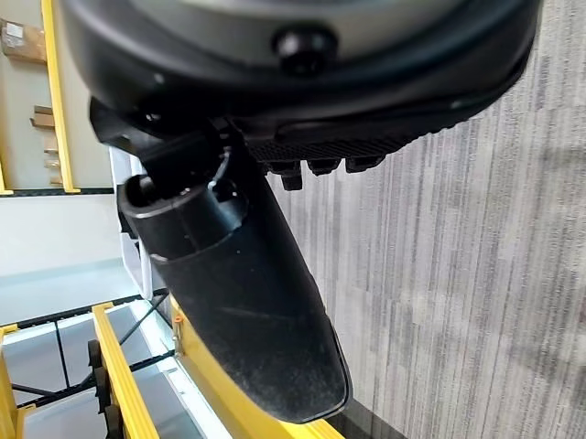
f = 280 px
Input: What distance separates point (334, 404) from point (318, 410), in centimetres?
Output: 0.6 centimetres
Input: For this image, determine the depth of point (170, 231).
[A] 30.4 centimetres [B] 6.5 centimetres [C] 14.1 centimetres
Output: B
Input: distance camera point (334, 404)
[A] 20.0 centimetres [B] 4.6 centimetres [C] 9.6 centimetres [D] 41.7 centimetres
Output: C
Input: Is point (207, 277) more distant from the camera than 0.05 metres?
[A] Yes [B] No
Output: A
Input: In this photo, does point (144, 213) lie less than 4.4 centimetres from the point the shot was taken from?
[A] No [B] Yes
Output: A
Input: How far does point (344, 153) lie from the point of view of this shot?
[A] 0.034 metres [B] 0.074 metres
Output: B
